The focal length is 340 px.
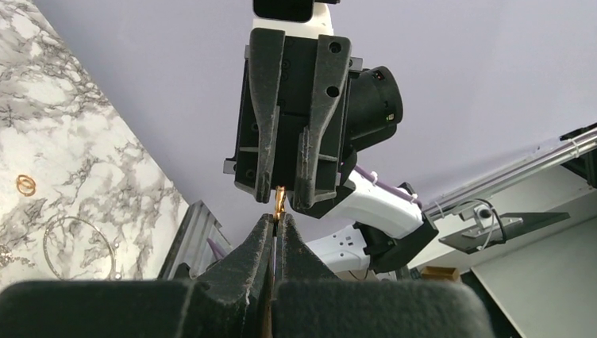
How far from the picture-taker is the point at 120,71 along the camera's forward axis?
0.694 metres

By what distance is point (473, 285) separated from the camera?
2883mm

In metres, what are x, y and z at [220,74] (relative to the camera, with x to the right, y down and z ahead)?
(-0.162, -0.195, 0.715)

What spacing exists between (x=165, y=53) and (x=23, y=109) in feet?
0.941

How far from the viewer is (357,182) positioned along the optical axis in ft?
1.346

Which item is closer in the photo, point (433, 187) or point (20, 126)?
point (20, 126)

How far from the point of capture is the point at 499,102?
0.764 meters

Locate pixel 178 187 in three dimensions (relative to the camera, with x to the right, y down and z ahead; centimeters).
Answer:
(-28.6, 4.5, 81.2)

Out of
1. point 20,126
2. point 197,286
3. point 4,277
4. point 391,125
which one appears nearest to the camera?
point 197,286

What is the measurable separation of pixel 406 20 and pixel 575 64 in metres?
0.390

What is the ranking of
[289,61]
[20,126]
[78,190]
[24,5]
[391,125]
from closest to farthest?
[289,61] < [391,125] < [20,126] < [78,190] < [24,5]

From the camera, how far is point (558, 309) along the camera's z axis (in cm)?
242.8

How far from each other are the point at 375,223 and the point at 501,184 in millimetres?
532

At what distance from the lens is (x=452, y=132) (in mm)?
787

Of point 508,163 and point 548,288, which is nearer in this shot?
point 508,163

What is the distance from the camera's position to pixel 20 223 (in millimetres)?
391

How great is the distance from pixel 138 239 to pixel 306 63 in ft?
1.568

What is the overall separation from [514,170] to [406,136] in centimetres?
28.2

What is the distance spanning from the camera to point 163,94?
72.1cm

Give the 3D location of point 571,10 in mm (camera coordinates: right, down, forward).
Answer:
(542, -314, 689)

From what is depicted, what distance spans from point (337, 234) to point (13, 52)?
22.19 inches

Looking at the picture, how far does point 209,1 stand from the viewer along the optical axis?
0.656 meters

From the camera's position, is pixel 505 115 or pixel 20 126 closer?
pixel 20 126
